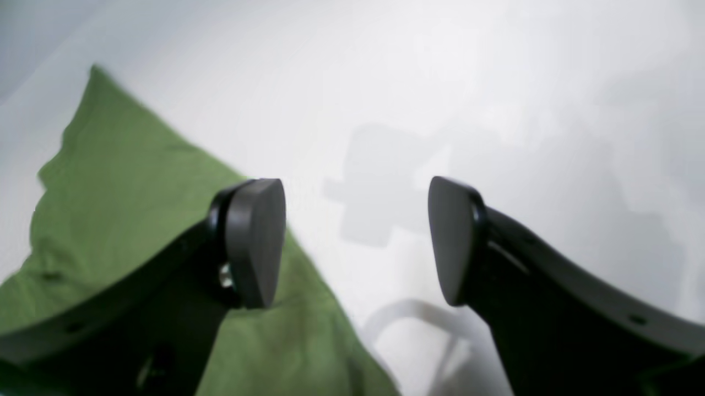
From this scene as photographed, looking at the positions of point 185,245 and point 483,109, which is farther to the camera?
point 483,109

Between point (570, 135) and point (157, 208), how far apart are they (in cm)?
30.1

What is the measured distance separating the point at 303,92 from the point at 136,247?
0.643ft

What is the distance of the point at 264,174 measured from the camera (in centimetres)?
22.7

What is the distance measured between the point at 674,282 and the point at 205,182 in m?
0.297

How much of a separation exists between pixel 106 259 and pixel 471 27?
34.2 cm

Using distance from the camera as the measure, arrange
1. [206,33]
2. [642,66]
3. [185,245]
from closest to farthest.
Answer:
[185,245], [642,66], [206,33]

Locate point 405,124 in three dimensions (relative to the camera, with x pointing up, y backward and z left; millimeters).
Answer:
(48, -196, -34)

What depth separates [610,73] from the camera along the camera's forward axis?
0.525 ft

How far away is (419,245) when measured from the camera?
0.192m

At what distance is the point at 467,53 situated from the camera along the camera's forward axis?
18.5 cm

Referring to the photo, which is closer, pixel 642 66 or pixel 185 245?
pixel 185 245

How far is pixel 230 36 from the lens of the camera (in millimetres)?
236

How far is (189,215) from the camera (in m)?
0.243

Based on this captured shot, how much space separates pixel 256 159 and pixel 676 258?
0.254 metres

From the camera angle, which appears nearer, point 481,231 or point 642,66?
point 481,231

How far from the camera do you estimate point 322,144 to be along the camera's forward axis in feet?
0.698

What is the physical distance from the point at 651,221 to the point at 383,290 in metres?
0.148

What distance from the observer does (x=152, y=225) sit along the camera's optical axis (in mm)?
254

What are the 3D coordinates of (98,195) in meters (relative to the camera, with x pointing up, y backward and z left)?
(0.003, -0.272, 0.230)

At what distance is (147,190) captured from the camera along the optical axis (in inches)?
10.09

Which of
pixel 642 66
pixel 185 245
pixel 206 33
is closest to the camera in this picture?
pixel 185 245

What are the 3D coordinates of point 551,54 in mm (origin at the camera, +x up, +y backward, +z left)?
(82, -170, -113)
